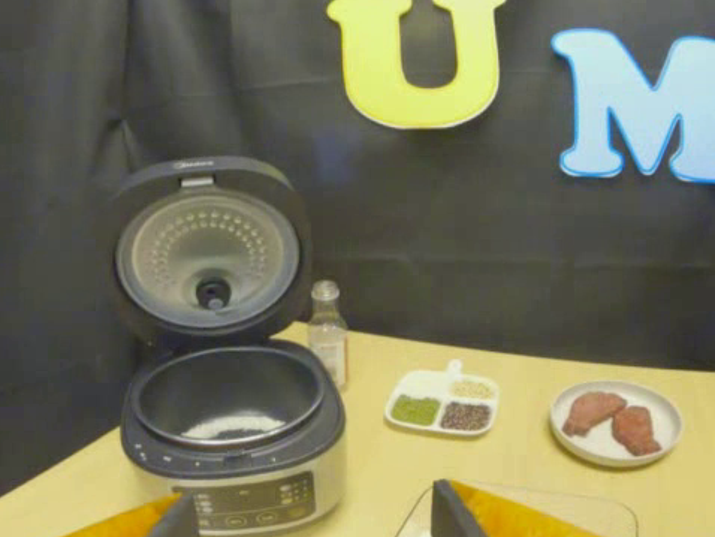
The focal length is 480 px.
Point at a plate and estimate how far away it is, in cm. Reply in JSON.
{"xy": [593, 443], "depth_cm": 55.4}
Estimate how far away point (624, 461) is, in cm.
49.0
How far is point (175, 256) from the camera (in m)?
0.57
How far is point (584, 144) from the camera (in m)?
0.75
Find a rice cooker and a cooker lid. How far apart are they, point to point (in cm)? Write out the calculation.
Rice cooker: at (234, 406), depth: about 61.6 cm
Cooker lid: at (208, 211), depth: about 54.0 cm
Offset in the image plane: about 28.7 cm
Depth offset = 61.6 - 54.0 = 7.6 cm
Total distance = sqrt(offset in the image plane^2 + depth offset^2) = sqrt(28.7^2 + 7.6^2) = 29.7 cm
